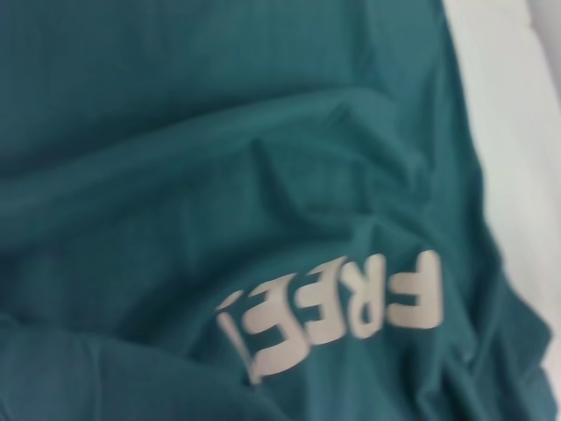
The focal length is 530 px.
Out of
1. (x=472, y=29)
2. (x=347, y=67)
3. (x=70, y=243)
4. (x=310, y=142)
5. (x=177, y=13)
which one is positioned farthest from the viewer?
(x=472, y=29)

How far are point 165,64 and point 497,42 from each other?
0.505 meters

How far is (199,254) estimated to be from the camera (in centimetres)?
25.2

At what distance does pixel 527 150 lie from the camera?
2.022 feet

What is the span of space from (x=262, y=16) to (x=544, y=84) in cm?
55.2

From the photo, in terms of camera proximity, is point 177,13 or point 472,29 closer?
point 177,13

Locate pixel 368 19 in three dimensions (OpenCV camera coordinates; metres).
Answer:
(0.072, -0.149, 0.414)

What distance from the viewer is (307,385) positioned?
271 millimetres

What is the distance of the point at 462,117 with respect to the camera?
48.3cm

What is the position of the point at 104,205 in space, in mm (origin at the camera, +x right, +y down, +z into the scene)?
(-71, -3, 225)

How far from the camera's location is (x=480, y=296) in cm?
40.6

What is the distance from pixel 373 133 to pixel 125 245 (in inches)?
7.63

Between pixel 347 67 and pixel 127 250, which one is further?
pixel 347 67

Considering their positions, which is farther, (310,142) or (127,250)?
(310,142)

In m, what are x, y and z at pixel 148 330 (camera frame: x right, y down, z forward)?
(-0.053, 0.049, 0.223)

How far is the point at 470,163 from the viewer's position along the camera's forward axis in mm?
468

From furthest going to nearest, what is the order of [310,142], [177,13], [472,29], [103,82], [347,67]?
[472,29] > [347,67] > [310,142] > [177,13] > [103,82]

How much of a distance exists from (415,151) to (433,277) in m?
0.108

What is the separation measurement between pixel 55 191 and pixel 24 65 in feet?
0.181

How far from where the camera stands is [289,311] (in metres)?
0.285

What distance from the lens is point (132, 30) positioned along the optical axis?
0.863ft

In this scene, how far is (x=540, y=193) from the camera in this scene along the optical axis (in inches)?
23.93

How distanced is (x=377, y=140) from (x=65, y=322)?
0.769 feet
